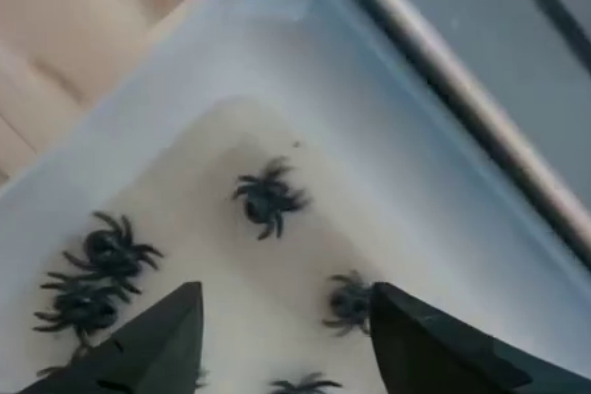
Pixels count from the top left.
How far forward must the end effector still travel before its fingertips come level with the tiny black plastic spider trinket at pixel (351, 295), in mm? 62 mm
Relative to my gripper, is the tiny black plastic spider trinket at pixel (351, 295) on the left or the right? Right
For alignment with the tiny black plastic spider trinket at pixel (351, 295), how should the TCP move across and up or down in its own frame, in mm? 30 mm to the right; 31 mm down
